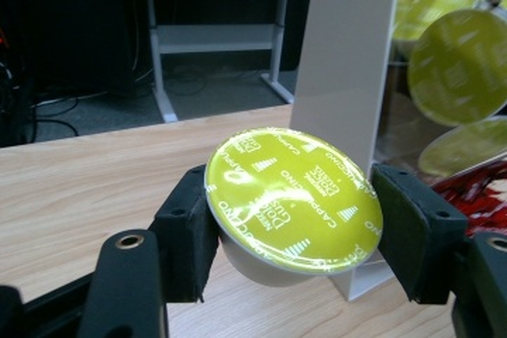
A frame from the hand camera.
> Distance of the yellow-lidded coffee capsule from the lens? A rough figure will do.
That's 0.08 m.
> Can I get the width of the yellow-lidded coffee capsule? A rough figure will do.
Looks like 0.05 m.
